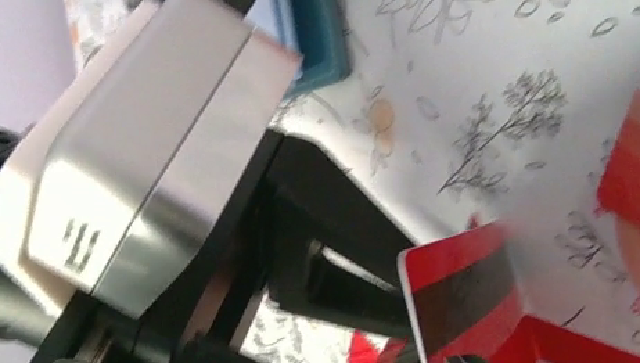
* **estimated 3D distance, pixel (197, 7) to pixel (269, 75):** 1.5 centimetres
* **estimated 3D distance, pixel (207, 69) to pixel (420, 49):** 11.5 centimetres
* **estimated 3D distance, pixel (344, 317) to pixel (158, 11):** 12.1 centimetres
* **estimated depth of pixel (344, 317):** 18.4 centimetres
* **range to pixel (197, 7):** 8.9 centimetres
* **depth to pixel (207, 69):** 8.7 centimetres
